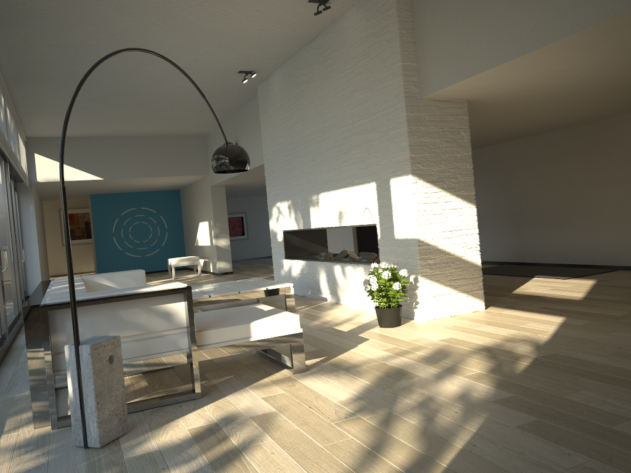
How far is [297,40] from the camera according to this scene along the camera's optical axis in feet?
20.6

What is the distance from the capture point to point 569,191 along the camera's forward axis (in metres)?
7.59

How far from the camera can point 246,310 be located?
3823 mm

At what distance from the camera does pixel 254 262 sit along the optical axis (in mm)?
15657

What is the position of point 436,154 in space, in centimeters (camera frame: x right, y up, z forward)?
(108, 67, 488)

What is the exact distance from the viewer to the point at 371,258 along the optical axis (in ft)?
19.8

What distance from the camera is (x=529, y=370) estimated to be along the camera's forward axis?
3.09 meters

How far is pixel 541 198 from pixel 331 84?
394 centimetres

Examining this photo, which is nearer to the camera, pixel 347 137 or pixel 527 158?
pixel 347 137

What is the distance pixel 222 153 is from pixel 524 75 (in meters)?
2.43

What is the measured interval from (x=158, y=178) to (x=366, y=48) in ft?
24.5

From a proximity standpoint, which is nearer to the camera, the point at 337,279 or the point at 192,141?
the point at 337,279

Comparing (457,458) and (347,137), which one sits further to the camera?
(347,137)

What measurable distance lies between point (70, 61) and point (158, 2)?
199 cm

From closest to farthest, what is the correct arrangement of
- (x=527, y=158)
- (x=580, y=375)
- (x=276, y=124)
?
(x=580, y=375), (x=276, y=124), (x=527, y=158)

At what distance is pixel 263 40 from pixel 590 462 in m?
5.41

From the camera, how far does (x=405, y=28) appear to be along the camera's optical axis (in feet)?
15.7

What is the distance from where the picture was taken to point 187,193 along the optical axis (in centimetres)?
1407

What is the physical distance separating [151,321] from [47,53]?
428 cm

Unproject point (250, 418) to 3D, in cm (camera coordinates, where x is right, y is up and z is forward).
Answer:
(-32, -94, 271)

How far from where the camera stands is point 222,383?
338 centimetres

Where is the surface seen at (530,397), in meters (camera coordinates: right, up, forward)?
(1.05, -0.82, 2.66)

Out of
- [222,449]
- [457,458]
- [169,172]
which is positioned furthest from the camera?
[169,172]
